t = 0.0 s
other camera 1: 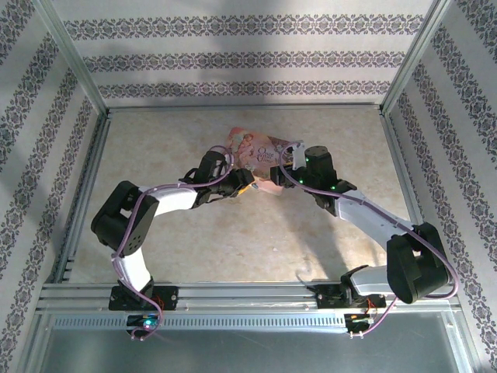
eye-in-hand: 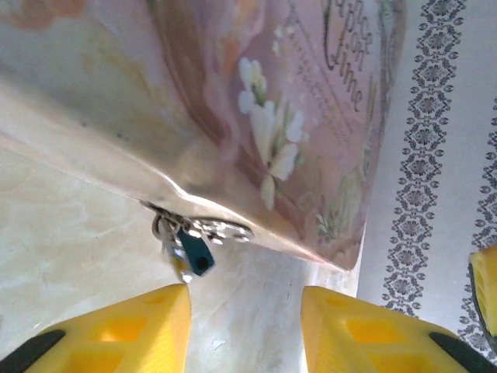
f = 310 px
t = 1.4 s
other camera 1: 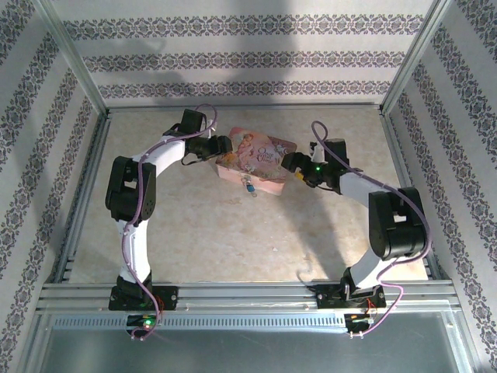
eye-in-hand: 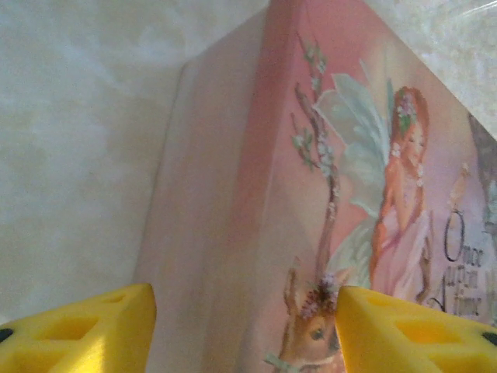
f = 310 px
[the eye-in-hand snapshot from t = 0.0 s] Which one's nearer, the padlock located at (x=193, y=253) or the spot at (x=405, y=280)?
The padlock located at (x=193, y=253).
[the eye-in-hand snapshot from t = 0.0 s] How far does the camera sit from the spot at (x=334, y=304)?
3.1 in.
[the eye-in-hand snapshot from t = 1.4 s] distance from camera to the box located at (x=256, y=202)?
3.2 in.
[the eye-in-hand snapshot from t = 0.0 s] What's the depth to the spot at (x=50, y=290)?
4.7 in.
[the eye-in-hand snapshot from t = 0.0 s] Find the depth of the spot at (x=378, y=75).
6.0 in.
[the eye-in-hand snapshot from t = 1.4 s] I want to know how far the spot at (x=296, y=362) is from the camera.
3.4 in.
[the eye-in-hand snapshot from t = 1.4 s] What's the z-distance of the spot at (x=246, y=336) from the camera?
3.0 in.
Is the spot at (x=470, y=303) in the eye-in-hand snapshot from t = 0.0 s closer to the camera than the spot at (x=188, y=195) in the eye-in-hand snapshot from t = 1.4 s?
No.
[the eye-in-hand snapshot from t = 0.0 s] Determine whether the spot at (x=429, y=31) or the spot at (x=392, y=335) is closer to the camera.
The spot at (x=392, y=335).
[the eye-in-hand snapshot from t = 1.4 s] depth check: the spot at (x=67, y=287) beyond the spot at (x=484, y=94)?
No.
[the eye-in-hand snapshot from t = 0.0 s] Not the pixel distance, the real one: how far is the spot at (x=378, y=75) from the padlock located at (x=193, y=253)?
4.9 in.
